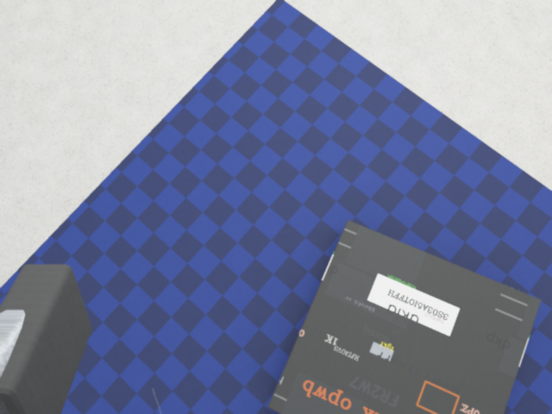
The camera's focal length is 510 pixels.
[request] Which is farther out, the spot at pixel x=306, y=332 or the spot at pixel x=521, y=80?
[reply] spot at pixel x=521, y=80
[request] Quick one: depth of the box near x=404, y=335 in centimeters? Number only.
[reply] 37
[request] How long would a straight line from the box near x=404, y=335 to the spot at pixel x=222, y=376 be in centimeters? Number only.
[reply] 14
